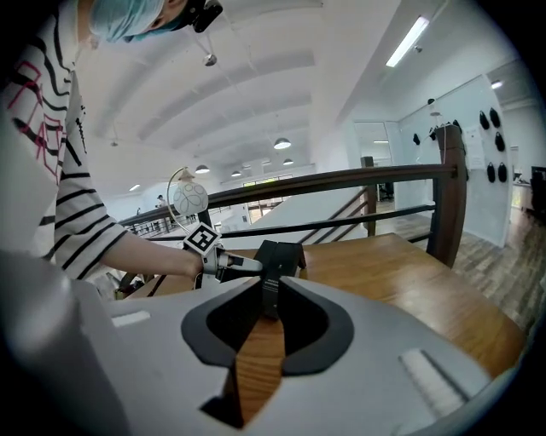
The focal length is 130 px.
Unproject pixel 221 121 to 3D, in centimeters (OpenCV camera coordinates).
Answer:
(-177.4, -334.5, 395.9)

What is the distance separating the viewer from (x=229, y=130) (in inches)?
180.15

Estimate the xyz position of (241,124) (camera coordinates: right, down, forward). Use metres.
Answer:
(-1.122, -3.415, 4.360)

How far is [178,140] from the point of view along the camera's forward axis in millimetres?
4231

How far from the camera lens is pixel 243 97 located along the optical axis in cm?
313.3

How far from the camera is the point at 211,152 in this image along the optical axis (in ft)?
18.658

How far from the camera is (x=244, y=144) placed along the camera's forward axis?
18.651 ft

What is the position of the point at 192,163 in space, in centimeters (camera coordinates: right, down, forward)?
(-395.8, -254.0, 575.8)

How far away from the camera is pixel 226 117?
382.5cm

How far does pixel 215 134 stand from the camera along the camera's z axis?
15.138 ft

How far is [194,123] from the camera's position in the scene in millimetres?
3643

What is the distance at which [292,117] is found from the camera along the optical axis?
14.249 ft
